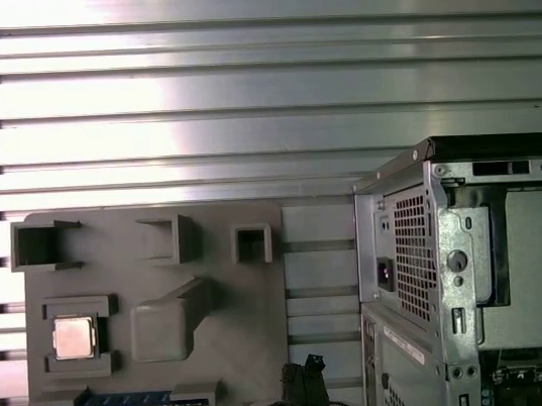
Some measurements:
> At which pixel can you see the tray, and how far away, in cm?
(259, 311), 34 centimetres
> will need to grip the cpu, how wide is it
Give it in cm. No need to be exact.
Around 3 centimetres
> Does this frame include the memory stick? Write 1 for yes and 0 for no.
1
